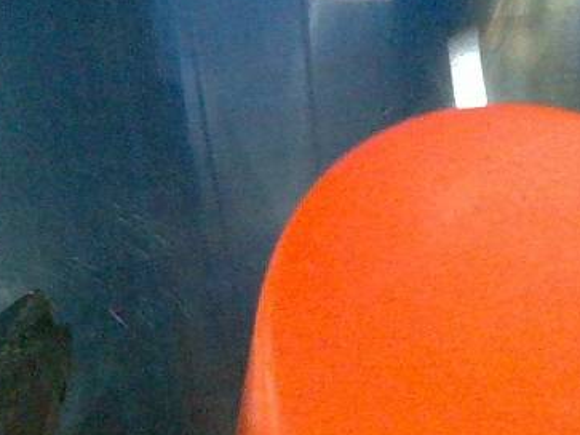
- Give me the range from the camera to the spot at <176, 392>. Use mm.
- I'd estimate 117 mm.
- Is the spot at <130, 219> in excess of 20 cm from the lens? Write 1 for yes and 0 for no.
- 0
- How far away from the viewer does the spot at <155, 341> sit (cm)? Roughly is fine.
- The depth is 12 cm.
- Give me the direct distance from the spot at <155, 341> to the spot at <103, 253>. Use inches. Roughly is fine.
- Around 1 in, point to point.
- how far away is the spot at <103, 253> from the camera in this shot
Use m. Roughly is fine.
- 0.13 m or so.
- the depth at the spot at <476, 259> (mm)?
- Roughly 61 mm from the viewpoint.
